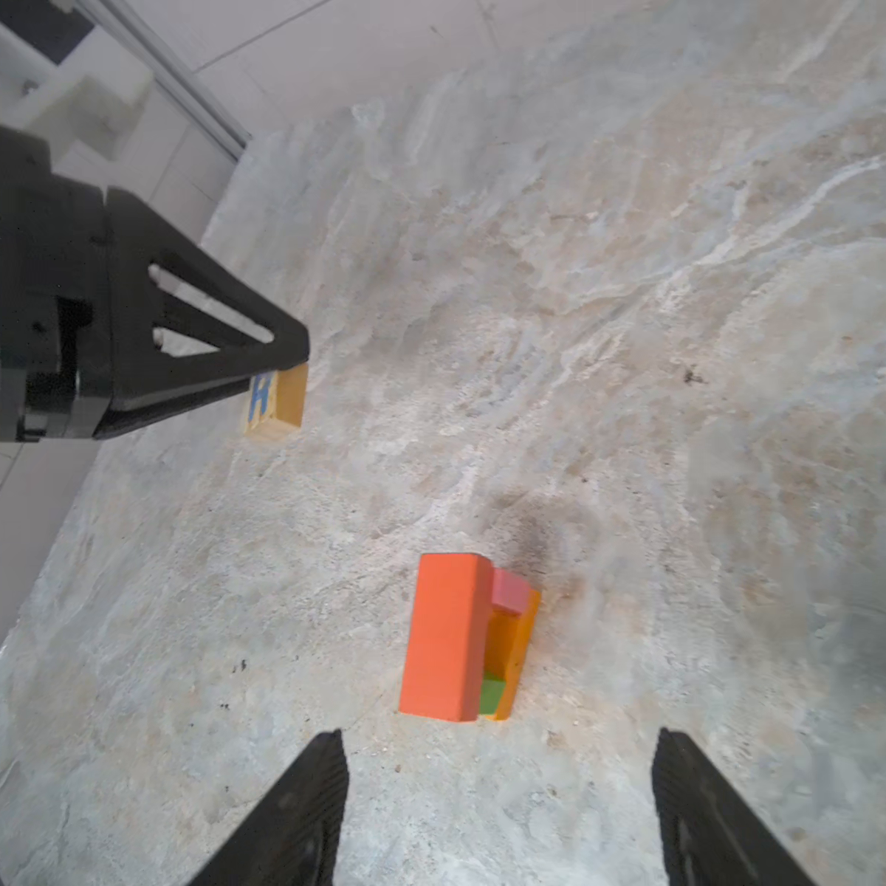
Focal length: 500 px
> If the tower were spun around to face directly away from the tan cube @ (277, 399), which side of the picture would it be facing, right or left?
right
> Going straight to the tan cube @ (277, 399) from the tower, does the wrist move toward the image's right or left side?
left
> With a gradient filter shading the upper part of the frame, which of the tower or the tan cube @ (277, 399) receives heavier shading?
the tan cube
